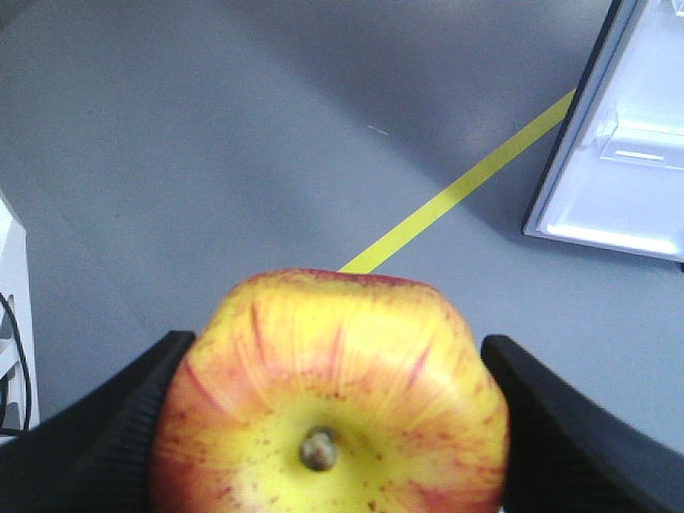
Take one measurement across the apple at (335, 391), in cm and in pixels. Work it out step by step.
Physical size ≈ 6.1 cm
Edge pixels: (167, 391), (500, 391)
Apparent size = 500 - 167 = 333 px
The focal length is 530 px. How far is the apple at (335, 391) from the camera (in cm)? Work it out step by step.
Depth = focal length · physical size / apparent size = 530 · 6.1 / 333 = 9.7 cm
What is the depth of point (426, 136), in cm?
150.4
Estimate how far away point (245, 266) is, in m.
1.295
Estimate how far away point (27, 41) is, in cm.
186.5
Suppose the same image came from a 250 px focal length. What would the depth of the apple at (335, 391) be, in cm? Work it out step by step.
Depth = focal length · physical size / apparent size = 250 · 6.1 / 333 = 4.6 cm
